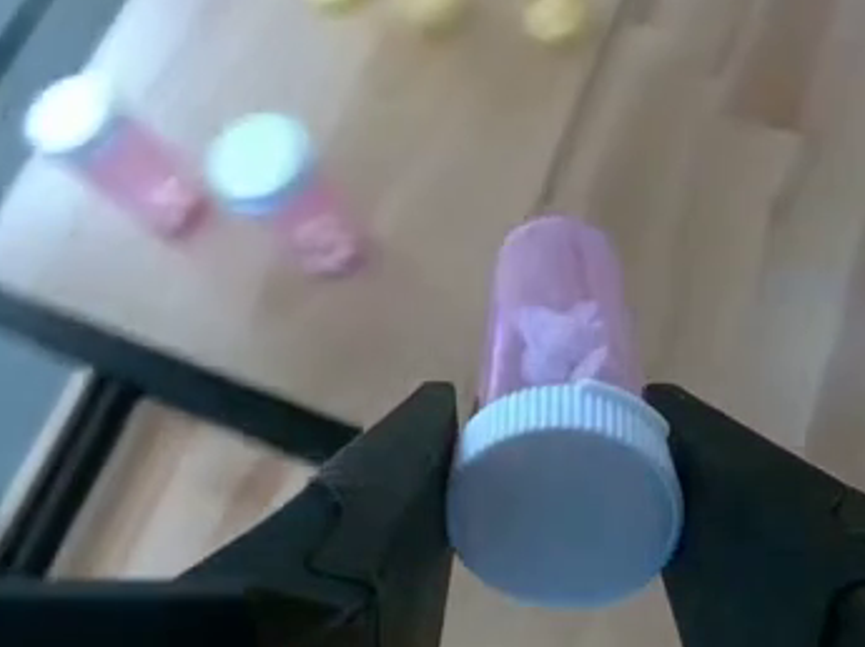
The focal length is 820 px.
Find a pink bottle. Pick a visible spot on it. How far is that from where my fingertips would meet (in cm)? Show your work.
Where the fingertips would meet: pixel (564, 425), depth ≈ 11.0 cm
Pink bottle: pixel (78, 129), depth ≈ 22.9 cm
Forward = object depth - fingertip depth = 22.9 - 11.0 = 11.9 cm
Right of the fingertips ≈ -12.6 cm
Down from the fingertips ≈ -6.3 cm
Straight-line distance = sqrt(forward^2 + right^2 + down^2) = sqrt(11.9^2 + (-12.6)^2 + (-6.3)^2) = 18.4 cm
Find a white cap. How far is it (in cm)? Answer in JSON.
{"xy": [565, 502], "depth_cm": 8.6}
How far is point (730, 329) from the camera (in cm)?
38.6
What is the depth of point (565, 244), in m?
0.129
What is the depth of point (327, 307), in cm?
26.3
